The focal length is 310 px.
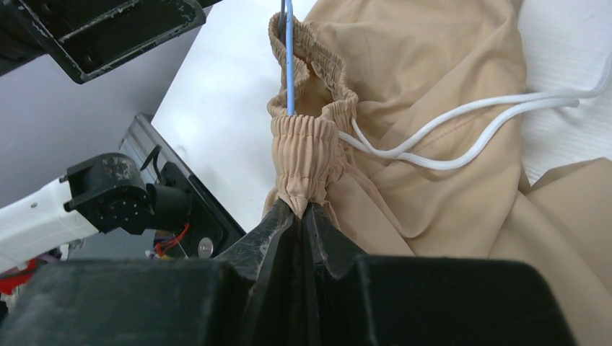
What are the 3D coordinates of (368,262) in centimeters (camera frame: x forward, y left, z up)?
(3.6, -0.8, -1.1)

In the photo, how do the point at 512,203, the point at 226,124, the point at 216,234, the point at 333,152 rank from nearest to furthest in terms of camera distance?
the point at 333,152, the point at 512,203, the point at 216,234, the point at 226,124

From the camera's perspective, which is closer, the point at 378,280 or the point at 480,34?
the point at 378,280

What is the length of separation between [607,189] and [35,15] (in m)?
0.362

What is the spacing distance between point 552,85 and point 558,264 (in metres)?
0.140

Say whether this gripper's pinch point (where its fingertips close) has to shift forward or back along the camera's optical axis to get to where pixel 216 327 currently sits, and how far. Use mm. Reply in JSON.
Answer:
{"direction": "back", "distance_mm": 114}

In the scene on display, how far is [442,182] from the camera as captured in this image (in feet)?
0.775

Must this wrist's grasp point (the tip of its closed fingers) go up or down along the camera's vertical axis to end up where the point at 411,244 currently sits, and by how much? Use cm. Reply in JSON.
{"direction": "down", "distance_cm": 3.9}

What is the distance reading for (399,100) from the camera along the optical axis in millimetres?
281

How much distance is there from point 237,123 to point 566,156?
37.3 cm

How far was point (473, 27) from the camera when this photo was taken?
10.56 inches

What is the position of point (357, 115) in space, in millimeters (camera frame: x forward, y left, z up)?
(292, -51, 52)

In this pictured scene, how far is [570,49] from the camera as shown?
0.790 feet

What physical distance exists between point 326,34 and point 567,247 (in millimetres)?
275

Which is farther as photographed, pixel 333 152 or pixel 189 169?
pixel 189 169

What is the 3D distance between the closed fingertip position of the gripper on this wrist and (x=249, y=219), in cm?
25.7

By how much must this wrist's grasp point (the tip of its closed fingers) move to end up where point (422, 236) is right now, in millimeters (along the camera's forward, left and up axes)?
(90, -94, -32)

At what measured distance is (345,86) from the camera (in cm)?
26.0

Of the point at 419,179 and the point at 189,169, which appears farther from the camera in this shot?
the point at 189,169

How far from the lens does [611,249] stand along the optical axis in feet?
0.644

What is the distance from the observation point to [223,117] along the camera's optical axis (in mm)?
478

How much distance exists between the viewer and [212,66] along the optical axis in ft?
1.737

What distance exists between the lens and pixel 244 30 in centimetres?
49.9

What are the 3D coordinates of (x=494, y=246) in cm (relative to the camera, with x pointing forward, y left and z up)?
(22.0, -13.6, -5.4)

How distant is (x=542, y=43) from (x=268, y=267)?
301 millimetres

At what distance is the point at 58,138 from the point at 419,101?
623 mm

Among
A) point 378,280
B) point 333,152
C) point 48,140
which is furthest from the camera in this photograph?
point 48,140
